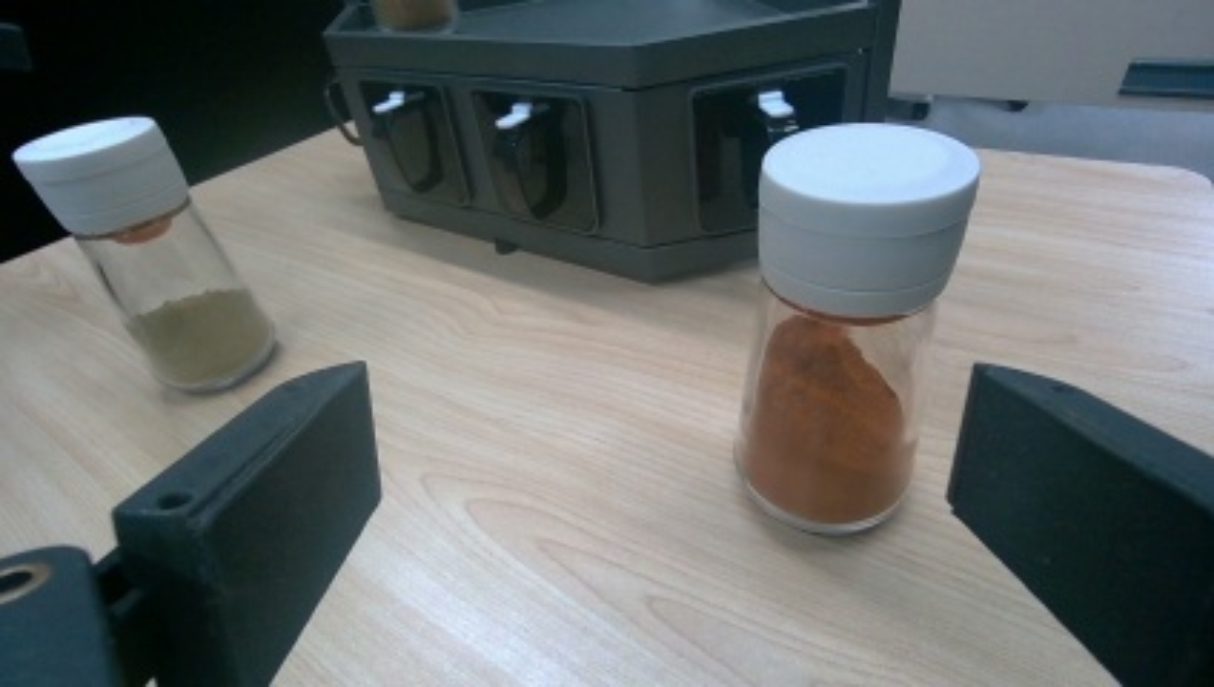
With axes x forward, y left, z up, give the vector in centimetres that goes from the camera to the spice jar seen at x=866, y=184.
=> (15.6, -6.5, 4.0)
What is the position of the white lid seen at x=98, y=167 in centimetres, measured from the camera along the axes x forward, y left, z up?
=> (26.0, 21.3, 7.5)
